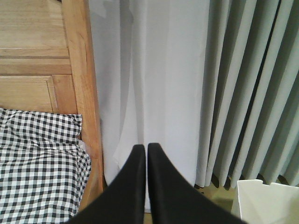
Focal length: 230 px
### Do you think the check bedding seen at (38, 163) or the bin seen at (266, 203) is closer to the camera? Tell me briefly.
Closer: the check bedding

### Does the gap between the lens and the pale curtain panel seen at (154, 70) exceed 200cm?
no

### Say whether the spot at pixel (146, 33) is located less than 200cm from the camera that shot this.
yes

